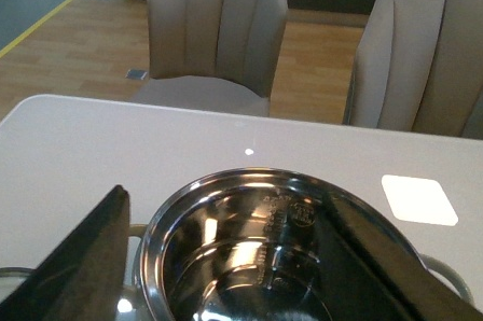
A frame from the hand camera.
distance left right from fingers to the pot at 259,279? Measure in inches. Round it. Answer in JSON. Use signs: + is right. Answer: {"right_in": 3}
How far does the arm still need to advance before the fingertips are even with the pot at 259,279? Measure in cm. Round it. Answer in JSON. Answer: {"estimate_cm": 22}
